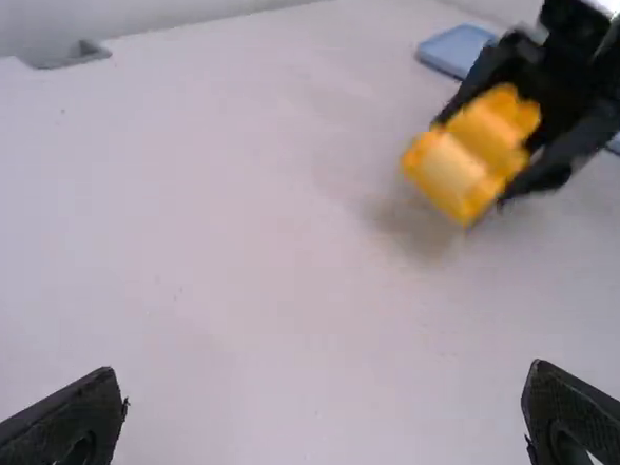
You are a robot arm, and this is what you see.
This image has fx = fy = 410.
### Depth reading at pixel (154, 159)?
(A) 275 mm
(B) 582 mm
A

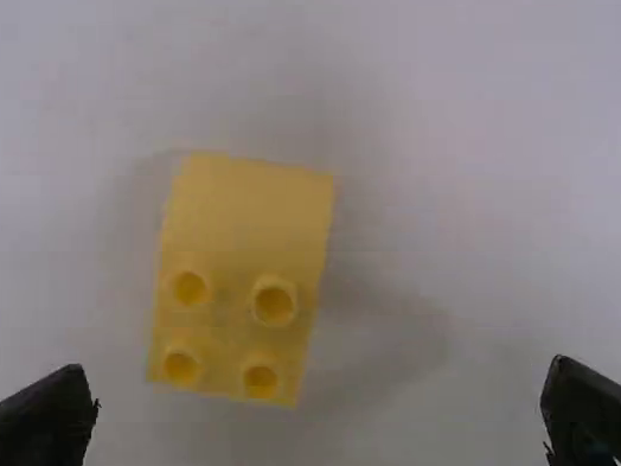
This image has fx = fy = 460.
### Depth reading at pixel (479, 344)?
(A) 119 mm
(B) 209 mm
A

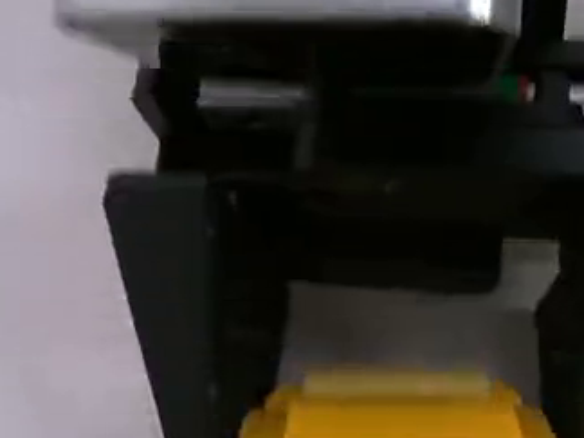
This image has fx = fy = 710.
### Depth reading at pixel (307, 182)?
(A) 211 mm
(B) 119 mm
B

